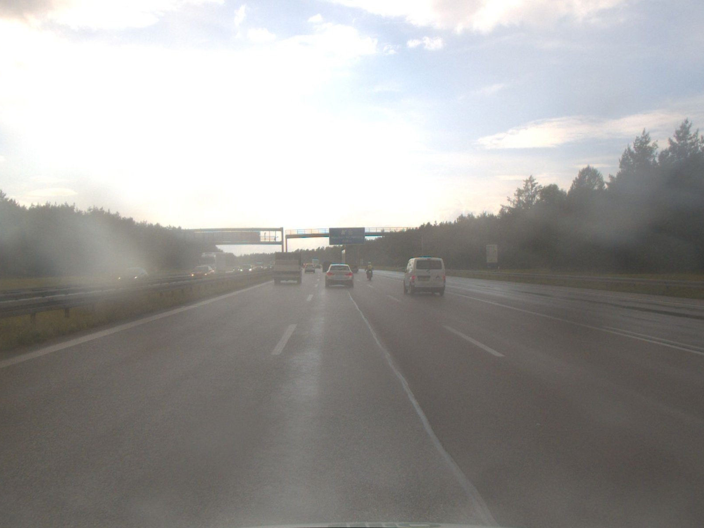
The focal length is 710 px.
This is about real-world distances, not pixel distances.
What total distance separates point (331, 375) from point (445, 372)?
66.9 inches

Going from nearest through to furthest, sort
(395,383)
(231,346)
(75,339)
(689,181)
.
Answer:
(395,383), (231,346), (75,339), (689,181)

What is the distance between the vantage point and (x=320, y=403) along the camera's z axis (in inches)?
316

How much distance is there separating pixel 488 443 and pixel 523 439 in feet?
1.12

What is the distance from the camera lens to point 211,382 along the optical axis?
9357 mm

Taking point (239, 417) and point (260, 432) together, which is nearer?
point (260, 432)

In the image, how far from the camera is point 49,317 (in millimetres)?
17613

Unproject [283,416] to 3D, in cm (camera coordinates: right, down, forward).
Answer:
(-69, 146, 712)

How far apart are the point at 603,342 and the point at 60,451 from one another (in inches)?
451

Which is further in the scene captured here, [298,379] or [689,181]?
[689,181]

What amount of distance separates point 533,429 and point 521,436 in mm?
175

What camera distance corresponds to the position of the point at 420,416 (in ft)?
23.9

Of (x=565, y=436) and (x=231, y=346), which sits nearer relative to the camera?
(x=565, y=436)

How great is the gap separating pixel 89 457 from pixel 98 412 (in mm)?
1975

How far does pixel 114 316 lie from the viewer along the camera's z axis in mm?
18967

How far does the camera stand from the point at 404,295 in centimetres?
3426

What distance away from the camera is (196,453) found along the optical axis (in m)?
5.82

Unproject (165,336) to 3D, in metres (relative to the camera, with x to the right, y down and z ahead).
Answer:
(-3.96, 1.47, 15.05)

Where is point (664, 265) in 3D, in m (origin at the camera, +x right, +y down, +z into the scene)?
(26.51, 0.14, 60.46)

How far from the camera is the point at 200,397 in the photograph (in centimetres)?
802

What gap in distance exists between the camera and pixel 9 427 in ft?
22.0

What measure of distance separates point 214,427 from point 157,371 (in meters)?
3.72

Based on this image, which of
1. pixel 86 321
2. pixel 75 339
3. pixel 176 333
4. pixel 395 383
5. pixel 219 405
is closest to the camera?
pixel 219 405
